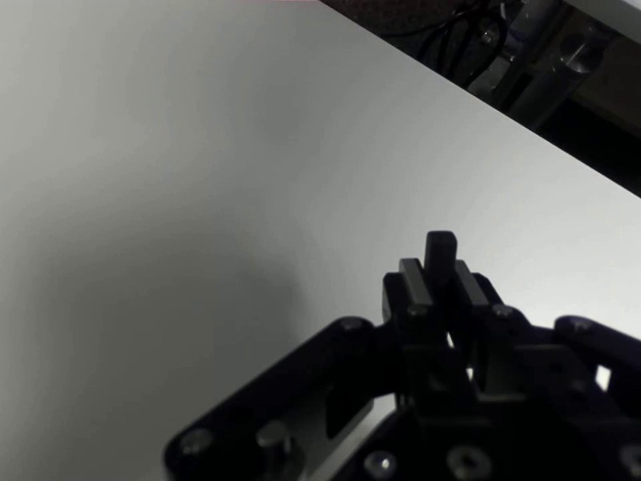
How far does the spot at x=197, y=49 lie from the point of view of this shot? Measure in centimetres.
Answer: Estimated at 32.0 centimetres.
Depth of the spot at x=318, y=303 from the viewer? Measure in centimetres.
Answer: Somewhere near 27.7 centimetres.
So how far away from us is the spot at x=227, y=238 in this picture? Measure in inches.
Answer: 11.3 inches from the camera.
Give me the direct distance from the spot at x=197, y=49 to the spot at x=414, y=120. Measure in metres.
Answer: ~0.157 metres
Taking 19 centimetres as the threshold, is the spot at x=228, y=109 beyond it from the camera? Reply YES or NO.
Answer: YES
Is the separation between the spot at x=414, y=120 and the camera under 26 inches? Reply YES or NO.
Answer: YES
